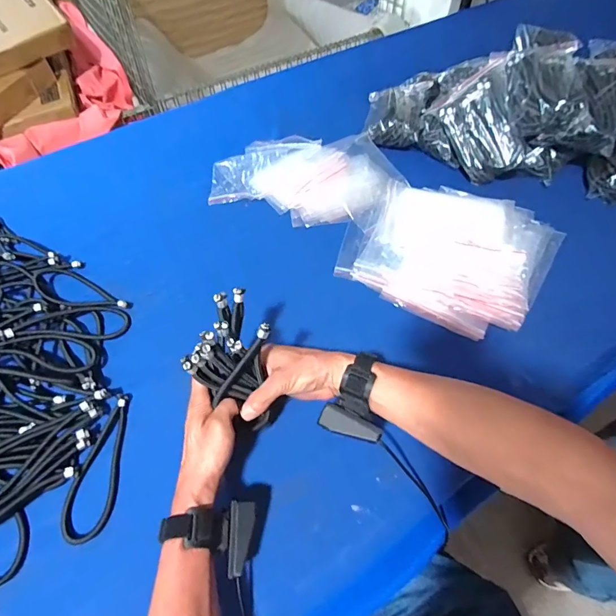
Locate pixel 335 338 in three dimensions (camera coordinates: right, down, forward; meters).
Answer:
(0.041, 0.048, 0.628)

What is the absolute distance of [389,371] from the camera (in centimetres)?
43.8

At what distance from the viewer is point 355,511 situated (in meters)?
0.486

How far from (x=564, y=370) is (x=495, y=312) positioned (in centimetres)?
13.8

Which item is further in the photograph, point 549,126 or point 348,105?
point 348,105

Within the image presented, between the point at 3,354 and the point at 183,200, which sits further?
the point at 183,200

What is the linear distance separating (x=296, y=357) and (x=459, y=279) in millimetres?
301

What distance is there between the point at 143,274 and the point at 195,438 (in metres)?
0.367

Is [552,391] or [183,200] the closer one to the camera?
[552,391]

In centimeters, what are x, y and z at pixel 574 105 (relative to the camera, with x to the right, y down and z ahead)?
(45.3, -34.8, 70.4)

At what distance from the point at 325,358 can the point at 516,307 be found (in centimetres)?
33.7

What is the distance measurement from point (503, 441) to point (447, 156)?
0.657 m

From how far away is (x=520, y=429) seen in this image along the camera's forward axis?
13.77 inches

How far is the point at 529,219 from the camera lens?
2.446 ft

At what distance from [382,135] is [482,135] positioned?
19.5cm

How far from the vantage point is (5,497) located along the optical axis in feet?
1.499

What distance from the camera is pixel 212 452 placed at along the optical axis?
16.41 inches

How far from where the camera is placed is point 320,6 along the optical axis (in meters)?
2.078

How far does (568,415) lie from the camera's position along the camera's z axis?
596 millimetres

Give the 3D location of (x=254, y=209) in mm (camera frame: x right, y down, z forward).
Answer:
(-110, -192, 766)

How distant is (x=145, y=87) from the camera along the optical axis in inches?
55.94

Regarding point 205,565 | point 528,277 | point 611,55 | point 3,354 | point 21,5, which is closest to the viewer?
point 205,565

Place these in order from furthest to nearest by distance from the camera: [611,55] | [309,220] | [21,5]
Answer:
[21,5] → [611,55] → [309,220]
